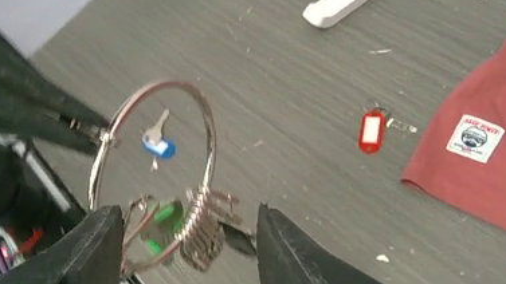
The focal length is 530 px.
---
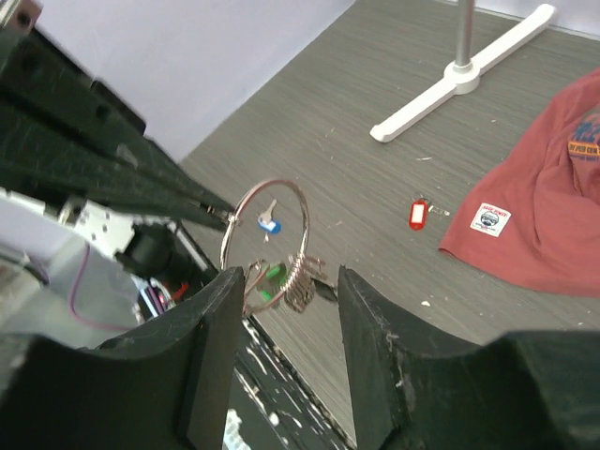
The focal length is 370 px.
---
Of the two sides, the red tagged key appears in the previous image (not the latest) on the right.
